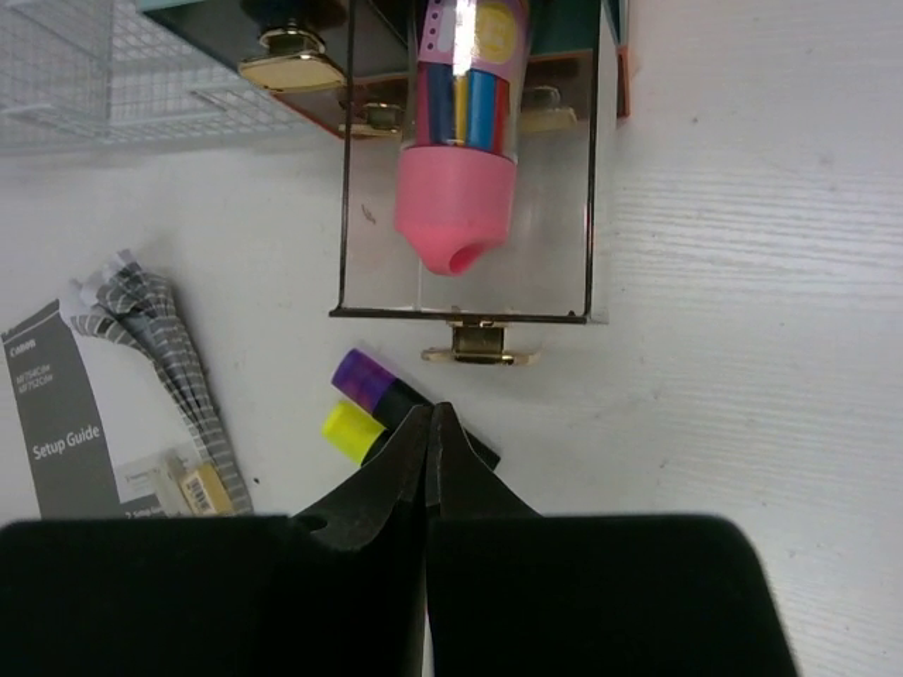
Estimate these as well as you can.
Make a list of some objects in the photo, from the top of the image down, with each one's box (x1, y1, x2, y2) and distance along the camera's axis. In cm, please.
- white wire basket: [0, 0, 308, 154], 40.4 cm
- pink pencil-shaped container: [395, 0, 531, 275], 18.3 cm
- gray striped cloth: [65, 251, 253, 515], 33.3 cm
- setup guide booklet: [1, 302, 195, 519], 38.8 cm
- purple and black marker: [332, 350, 501, 470], 31.3 cm
- yellow and black marker: [322, 401, 392, 465], 31.9 cm

